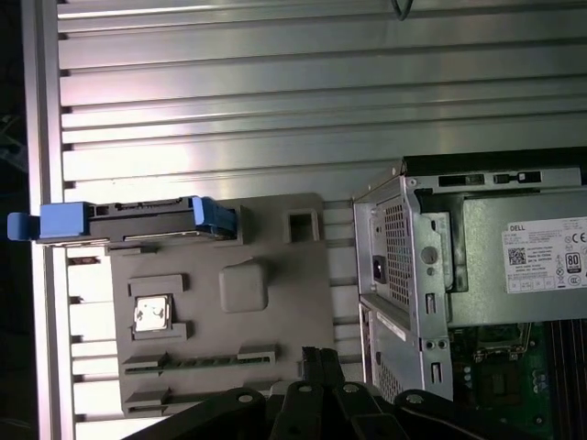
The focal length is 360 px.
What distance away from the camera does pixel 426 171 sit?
20.8cm

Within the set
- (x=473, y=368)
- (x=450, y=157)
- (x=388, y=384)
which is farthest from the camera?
(x=473, y=368)

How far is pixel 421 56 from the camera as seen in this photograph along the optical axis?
0.38m

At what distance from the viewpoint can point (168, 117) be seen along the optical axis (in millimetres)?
379

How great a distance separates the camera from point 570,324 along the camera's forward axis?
34.9 centimetres

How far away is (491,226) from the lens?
217 mm

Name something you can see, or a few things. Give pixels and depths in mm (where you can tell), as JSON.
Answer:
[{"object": "grey holder plate", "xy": [276, 303], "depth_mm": 365}, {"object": "slatted table", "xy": [276, 110], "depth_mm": 380}, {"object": "open computer case", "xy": [404, 276]}]

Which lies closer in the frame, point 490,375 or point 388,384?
point 388,384

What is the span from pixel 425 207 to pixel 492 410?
26.8cm

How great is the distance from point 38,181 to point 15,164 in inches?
40.03

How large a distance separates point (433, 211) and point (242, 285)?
122 mm

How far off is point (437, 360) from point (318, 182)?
221mm

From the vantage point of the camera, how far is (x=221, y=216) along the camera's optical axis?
270mm

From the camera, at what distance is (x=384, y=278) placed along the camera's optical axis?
0.32 m

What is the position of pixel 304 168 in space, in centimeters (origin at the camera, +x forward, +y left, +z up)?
(37.8, -1.1, 5.9)

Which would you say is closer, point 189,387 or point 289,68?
point 189,387

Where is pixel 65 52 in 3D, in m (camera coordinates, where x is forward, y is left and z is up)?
(0.380, 0.242, 0.183)

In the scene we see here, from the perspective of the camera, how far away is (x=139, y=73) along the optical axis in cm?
38.0
